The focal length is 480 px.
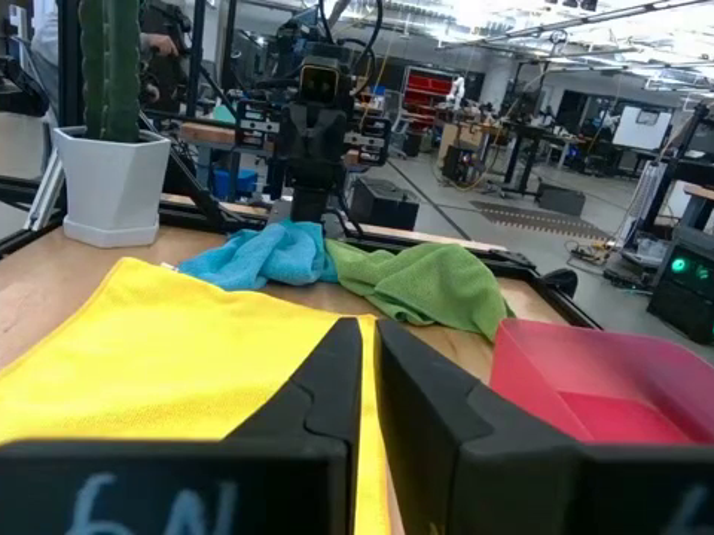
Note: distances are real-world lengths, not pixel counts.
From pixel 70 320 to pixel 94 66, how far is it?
32.5cm

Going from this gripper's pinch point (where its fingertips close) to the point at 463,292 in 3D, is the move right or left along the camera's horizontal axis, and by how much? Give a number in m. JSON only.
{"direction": "right", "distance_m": 0.123}

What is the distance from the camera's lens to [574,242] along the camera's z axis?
466.9 cm

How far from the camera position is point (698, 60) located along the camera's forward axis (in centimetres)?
512.8

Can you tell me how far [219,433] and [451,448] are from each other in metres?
0.311

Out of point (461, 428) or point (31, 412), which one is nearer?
point (461, 428)

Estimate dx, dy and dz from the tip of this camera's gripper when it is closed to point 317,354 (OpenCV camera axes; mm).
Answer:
(-8, -3, -23)

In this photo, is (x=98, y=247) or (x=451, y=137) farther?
(x=451, y=137)

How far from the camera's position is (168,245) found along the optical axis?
65.4 centimetres

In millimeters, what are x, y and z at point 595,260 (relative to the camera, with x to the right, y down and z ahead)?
(2116, -59, 4495)

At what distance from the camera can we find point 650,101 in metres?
5.333

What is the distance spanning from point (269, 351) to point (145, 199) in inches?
11.84

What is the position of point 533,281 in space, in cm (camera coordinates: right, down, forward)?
(27.1, 2.2, 77.6)

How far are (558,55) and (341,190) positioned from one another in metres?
5.488

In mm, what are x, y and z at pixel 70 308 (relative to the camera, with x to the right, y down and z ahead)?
(-281, 40, 449)

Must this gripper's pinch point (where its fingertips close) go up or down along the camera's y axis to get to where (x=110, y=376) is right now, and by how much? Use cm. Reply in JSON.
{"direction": "down", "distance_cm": 6.8}

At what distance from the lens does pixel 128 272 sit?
48.5 centimetres

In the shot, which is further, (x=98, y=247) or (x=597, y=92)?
(x=597, y=92)

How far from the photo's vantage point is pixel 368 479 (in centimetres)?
32.3

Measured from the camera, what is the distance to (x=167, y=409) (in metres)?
0.344

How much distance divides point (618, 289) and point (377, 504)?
14.460ft

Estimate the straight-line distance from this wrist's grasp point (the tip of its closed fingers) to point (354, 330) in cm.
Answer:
1.1

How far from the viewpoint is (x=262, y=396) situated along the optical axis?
0.380m

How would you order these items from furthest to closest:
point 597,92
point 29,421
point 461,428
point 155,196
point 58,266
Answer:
point 597,92 → point 155,196 → point 58,266 → point 29,421 → point 461,428

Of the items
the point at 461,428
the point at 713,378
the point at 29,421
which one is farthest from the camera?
the point at 713,378

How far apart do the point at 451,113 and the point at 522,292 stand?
16.373ft

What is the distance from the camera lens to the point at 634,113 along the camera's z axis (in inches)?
195.67
